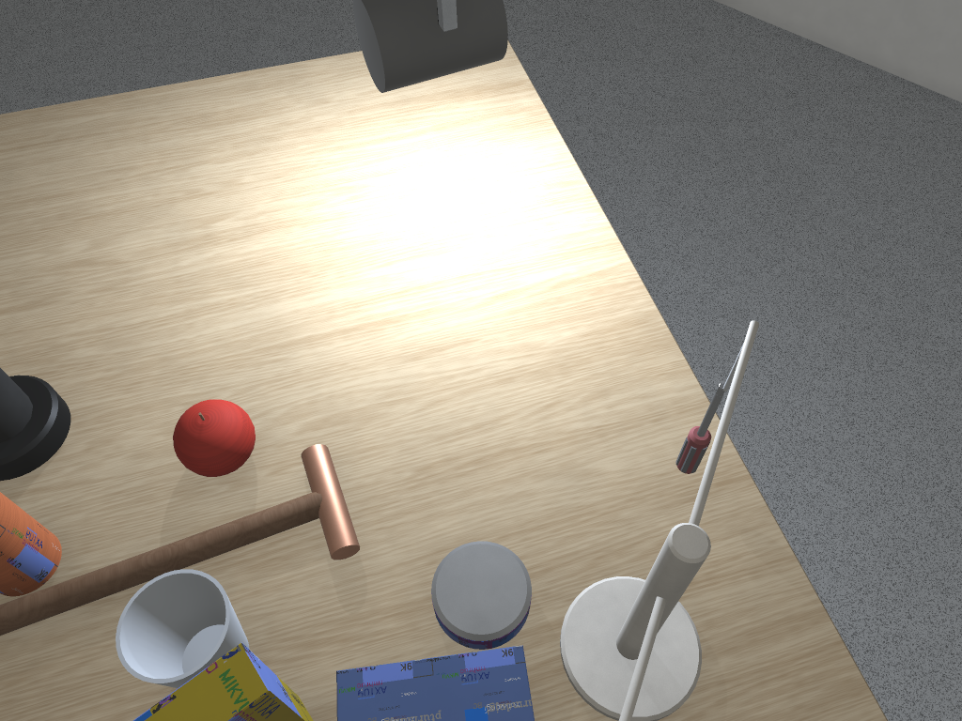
Say which is nearer to the lens: the screwdriver at (698, 437) or the spot at (769, 264).
[A] the spot at (769, 264)
[B] the screwdriver at (698, 437)
B
What is the distance between the screwdriver at (698, 437) and the spot at (513, 673), measured point to point?
[A] 24.9 cm
[B] 17.0 cm
[C] 36.5 cm
A
I'd like the distance from the camera to the hammer at (202, 547).
[A] 44.1 cm
[B] 29.6 cm
[C] 65.6 cm
C
Work out how far the can at (481, 594) is from the camera's viewpoint.
[A] 32.3 cm
[B] 61.7 cm
B
What is the direct line distance between the can at (481, 594) and the hammer at (202, 547)?
[A] 47.1 cm
[B] 25.3 cm
B
depth from camera for the spot at (133, 55)
[A] 279.0 cm
[B] 461.3 cm
A
How far from the spot at (133, 55) is the cup at (177, 628)?
[A] 279.0 cm
[B] 522.7 cm
A
